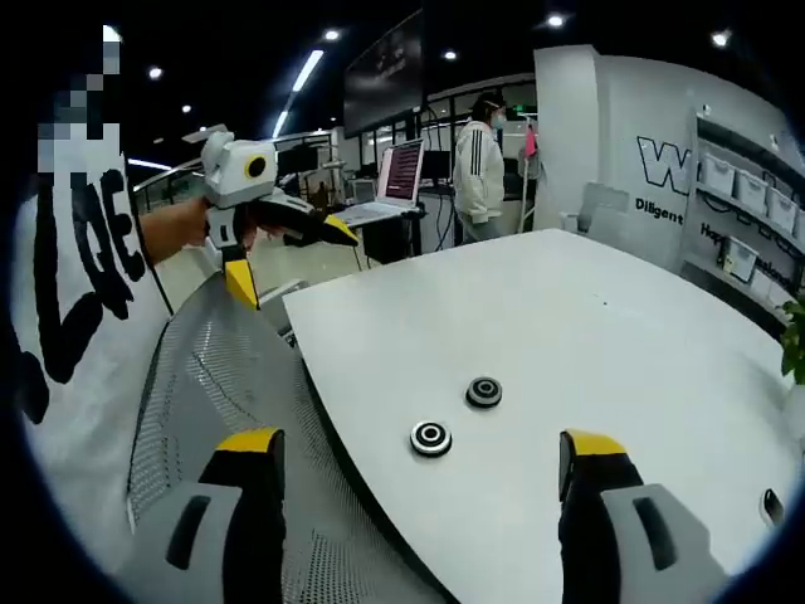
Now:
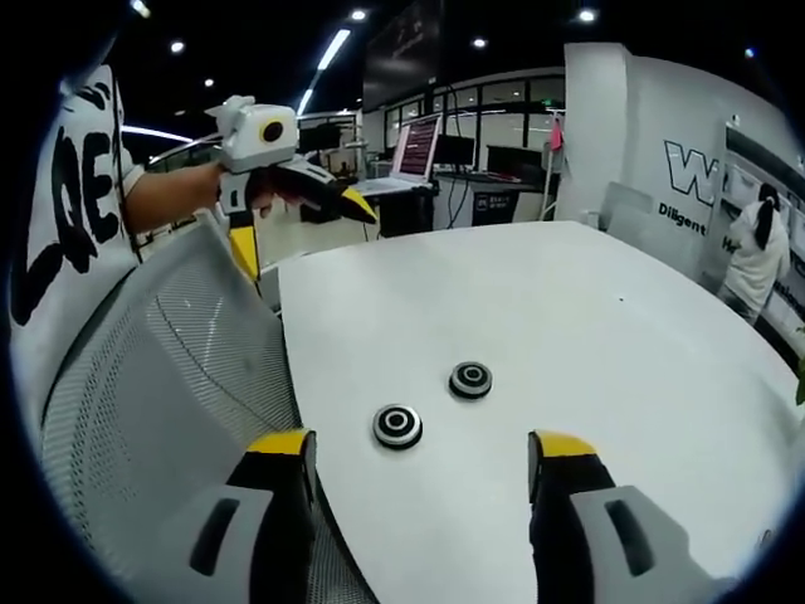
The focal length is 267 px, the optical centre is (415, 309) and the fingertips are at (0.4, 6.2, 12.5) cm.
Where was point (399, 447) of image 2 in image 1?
[435, 455]
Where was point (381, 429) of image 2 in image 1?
[419, 442]
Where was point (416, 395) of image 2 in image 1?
[440, 410]
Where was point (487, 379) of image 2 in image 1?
[498, 390]
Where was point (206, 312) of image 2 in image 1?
[230, 349]
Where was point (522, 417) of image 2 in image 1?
[539, 421]
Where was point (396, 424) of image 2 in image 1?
[431, 436]
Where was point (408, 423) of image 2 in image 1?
[440, 435]
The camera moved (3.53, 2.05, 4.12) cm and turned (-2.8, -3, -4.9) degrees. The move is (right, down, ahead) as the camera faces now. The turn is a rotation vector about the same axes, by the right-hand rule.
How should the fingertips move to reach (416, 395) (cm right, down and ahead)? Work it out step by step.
Match in image 1: (440, 410)
Lens distortion: small
Corrected for the turn = (440, 410) rotated by (2.8, 3, 4.9) degrees = (446, 398)
Shift in x = 446 - 416 = 30 px
Pixels from centre = 446 - 415 = 31 px
Depth = (focal length · move right - pixels from centre · move ahead) / shift = (267 · 3.53 - 31 · 4.12) / 30 = (942.51 - 127.72) / 30 = 814.79 / 30 = 27.2 cm
Right of the camera ≈ 0.1 cm
Down from the camera ≈ 9.2 cm
From the fingertips = (right, down, depth) - fingertips = (0.1, 9.2, 27.2) - (0.4, 6.2, 12.5) = (-0.3, 3.0, 14.7) cm
Is that point where the fingertips would close? no
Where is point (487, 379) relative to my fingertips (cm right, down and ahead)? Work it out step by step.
Match in image 1: (498, 390)
Lens distortion: too large to triangulate
Depth by eye ≈ 25.8 cm
Right of the camera ≈ 7.3 cm
Down from the camera ≈ 7.1 cm
From the fingertips = (right, down, depth) - fingertips = (7.3, 7.1, 25.8) - (0.4, 6.2, 12.5) = (6.9, 0.9, 13.3) cm
Is that point where the fingertips would close? no
